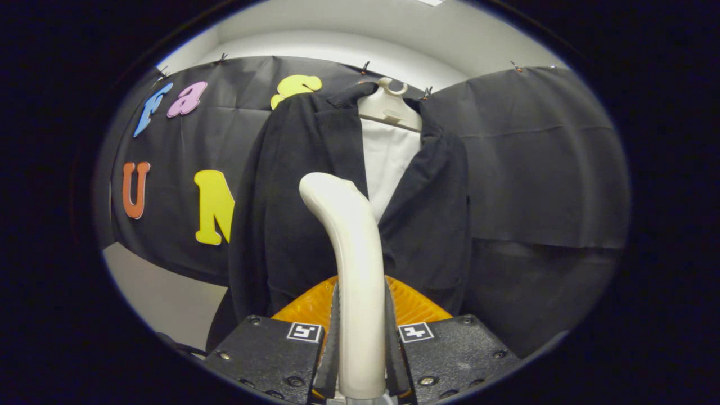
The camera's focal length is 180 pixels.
When you look at this photo, can you tell me which of the two, the white panel @ (388, 157) or the garment steamer @ (351, 253), is positioned farther away from the camera that took it? Answer: The white panel
Calculate the distance from the spot at pixel (443, 205) to the black jacket @ (292, 214). Answer: 230 mm
At what distance from the camera does the black jacket @ (292, 214) appear? Answer: 222 mm
Distance from camera to the spot at pixel (233, 170) minus distance to the spot at pixel (294, 202): what is it? Answer: 249 mm
Does the gap between the lens and the spot at pixel (443, 205) exceed 500 mm? Answer: Nope
How far does the camera sit from the spot at pixel (233, 171)? Answer: 475 mm
Estimate the distance between the camera and the spot at pixel (410, 261). Answer: 260 mm
What's the range from the camera to the spot at pixel (406, 162)? Answer: 262 mm
